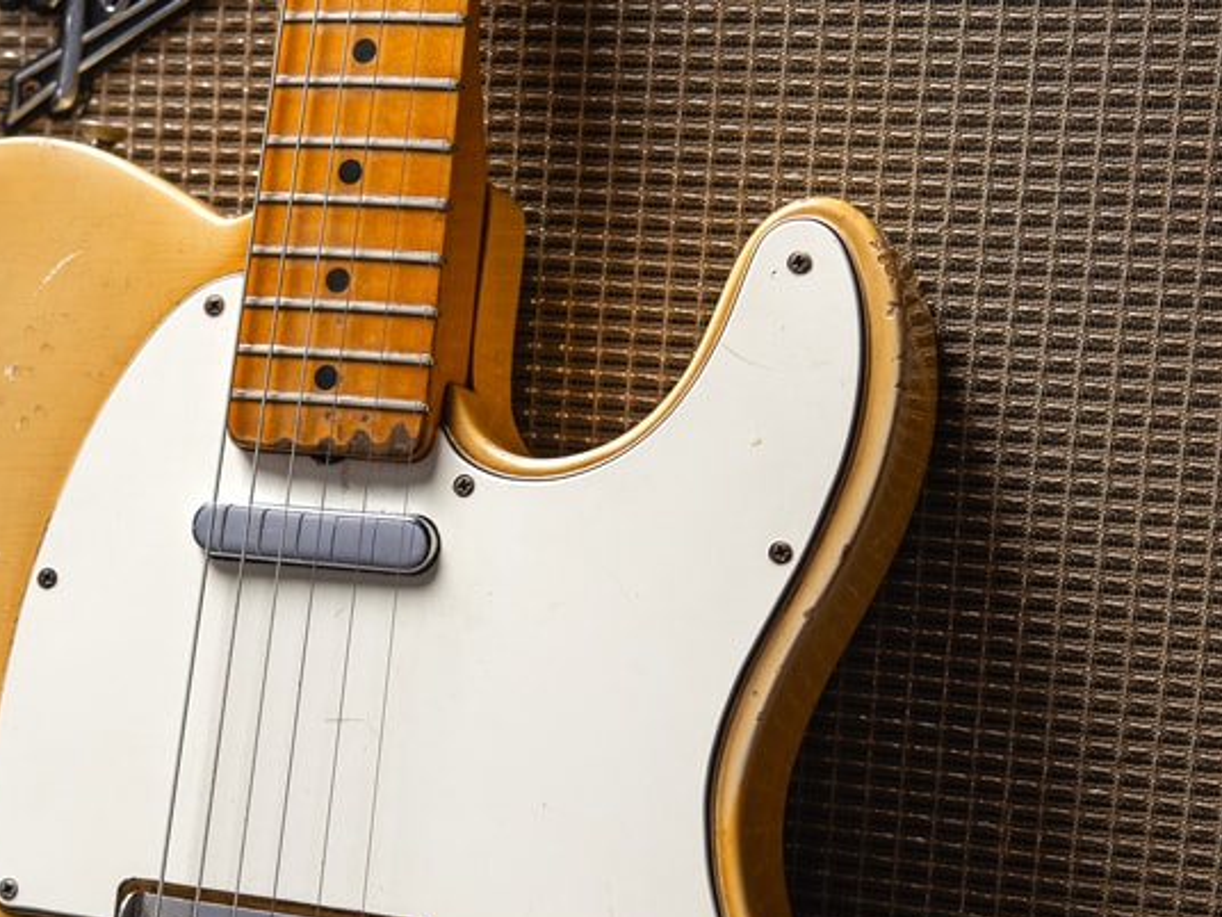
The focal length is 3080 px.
1. How big is the fret wire @ 333,400 along its longest side (mm)? Digits only.
55
2. Report the point-to-point distance between the fret wire @ 333,400 and the white pickguard @ 427,680. In mm, please. Digits only.
83
